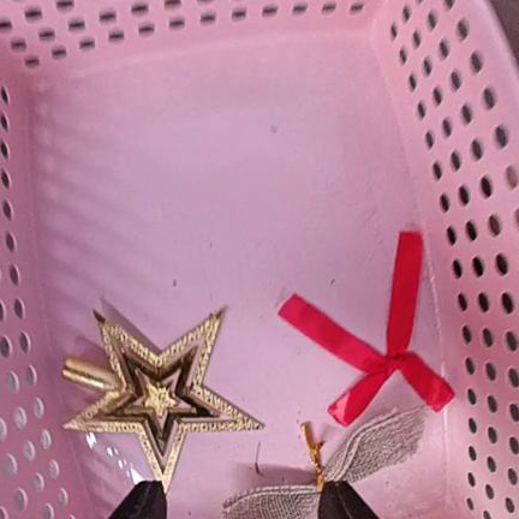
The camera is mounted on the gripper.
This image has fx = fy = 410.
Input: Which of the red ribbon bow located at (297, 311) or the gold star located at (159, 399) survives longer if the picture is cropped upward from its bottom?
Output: the red ribbon bow
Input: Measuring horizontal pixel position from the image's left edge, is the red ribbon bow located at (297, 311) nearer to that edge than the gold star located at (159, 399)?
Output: no
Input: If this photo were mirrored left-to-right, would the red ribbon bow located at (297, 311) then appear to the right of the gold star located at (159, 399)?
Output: no
